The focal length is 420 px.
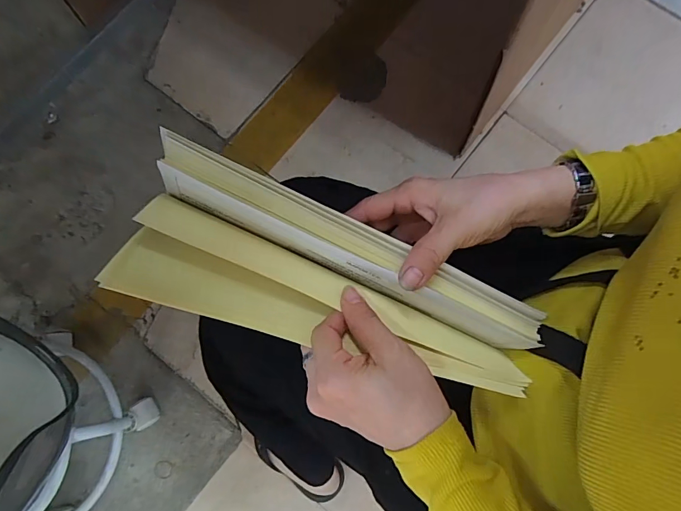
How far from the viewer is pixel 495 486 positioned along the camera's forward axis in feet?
0.80

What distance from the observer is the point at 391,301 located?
0.32 metres

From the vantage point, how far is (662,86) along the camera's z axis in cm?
88.7

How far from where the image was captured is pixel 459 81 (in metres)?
0.90

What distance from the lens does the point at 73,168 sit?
83.0 centimetres

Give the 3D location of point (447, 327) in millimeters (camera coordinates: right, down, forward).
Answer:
(83, 56, 326)

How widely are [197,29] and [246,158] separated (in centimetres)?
30.5

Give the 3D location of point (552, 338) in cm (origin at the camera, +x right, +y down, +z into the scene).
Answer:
(15.9, 6.2, 31.6)

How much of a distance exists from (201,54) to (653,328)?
905mm

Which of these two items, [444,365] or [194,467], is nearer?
[444,365]

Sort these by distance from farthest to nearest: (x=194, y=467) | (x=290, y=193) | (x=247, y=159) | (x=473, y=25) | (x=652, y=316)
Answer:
1. (x=473, y=25)
2. (x=247, y=159)
3. (x=194, y=467)
4. (x=290, y=193)
5. (x=652, y=316)

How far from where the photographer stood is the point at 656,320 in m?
0.20

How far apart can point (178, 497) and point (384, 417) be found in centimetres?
62.0

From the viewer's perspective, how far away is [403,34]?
907mm

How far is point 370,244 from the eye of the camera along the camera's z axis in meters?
0.29

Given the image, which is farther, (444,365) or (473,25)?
(473,25)

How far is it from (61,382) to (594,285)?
2.049 ft

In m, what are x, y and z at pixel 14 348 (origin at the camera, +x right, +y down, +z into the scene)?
(-0.452, 0.129, 0.564)

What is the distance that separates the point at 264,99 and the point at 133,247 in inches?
25.86

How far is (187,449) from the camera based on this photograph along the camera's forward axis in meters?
0.70

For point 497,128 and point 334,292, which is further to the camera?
point 497,128

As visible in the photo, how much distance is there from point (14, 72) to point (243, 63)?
459mm

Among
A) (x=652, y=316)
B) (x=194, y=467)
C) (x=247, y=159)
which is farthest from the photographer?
(x=247, y=159)
